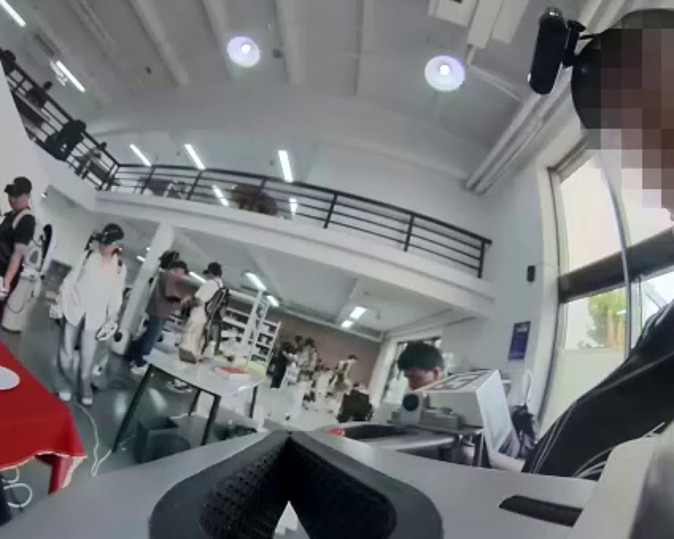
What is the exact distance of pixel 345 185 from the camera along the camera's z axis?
4.12 m

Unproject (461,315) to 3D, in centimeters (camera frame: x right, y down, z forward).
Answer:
(221.4, 74.0, 411.4)

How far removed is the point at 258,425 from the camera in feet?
6.41

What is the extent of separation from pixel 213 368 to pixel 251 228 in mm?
2471

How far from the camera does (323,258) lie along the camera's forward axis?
3564 millimetres

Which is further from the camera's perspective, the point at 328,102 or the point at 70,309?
the point at 328,102

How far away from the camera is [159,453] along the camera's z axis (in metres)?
1.00

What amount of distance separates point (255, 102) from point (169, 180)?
2.22 metres

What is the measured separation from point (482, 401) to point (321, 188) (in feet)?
13.74

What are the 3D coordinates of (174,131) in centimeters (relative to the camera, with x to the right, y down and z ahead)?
(-288.8, -279.2, 371.0)

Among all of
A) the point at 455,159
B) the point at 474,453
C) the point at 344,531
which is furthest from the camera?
the point at 455,159

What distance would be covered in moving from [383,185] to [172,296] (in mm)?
3750

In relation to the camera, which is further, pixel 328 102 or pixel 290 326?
pixel 290 326

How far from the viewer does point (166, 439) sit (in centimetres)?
106.8

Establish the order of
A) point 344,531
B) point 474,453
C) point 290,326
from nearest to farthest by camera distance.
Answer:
point 344,531
point 474,453
point 290,326

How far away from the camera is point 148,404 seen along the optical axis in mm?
1742

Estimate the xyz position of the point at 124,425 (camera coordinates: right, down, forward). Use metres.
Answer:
(-1.348, 0.982, 0.954)

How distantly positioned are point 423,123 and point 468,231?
2015 millimetres

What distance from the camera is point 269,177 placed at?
4.12 meters

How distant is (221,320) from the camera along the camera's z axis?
2.83m

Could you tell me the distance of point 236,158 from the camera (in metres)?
4.13

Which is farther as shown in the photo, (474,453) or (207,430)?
(207,430)

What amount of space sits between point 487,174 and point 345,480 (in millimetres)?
4842
